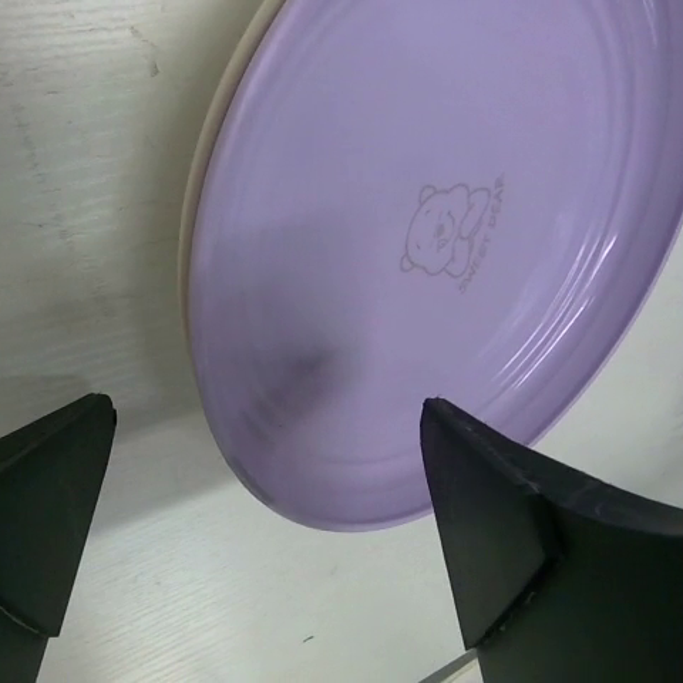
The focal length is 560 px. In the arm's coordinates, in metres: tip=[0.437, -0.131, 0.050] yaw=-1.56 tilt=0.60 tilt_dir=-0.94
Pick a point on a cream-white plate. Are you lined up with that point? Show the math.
Cream-white plate: pixel (189, 208)
Where the gripper would land if it went straight down: (247, 389)
Offset right in the picture ≈ -0.011 m
Offset up in the picture ≈ 0.054 m
Picture right, in the arm's axes = (cos(yaw), sin(yaw)) = (cos(-1.56), sin(-1.56)) = (0.011, -1.000)
Picture up, in the arm's axes = (-sin(yaw), cos(yaw)) = (1.000, 0.011)
Move = offset right × picture right + offset up × picture up = -0.011 × (0.011, -1.000) + 0.054 × (1.000, 0.011) = (0.054, 0.012) m
Goal = tip + move = (0.437, -0.131) + (0.054, 0.012) = (0.491, -0.119) m
Length of the move = √(0.054² + 0.012²) = 0.055 m
Lined up (within 0.02 m)? 0.055 ≥ 0.02, so no
